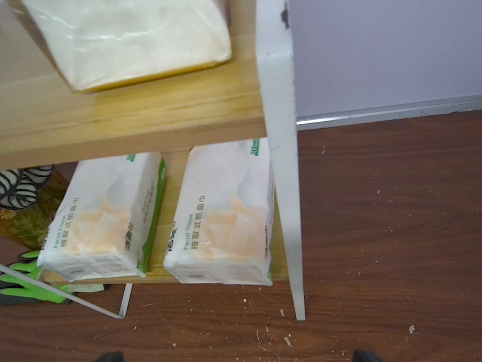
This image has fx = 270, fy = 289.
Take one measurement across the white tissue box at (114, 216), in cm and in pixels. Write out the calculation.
Physical size ≈ 9.9 cm
Edge pixels: (59, 206), (155, 224)
Size in the image = √((155 - 59)² + (224 - 206)²) = 98 px
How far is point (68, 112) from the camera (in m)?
0.142
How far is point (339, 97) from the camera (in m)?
0.540
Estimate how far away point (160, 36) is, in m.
0.121
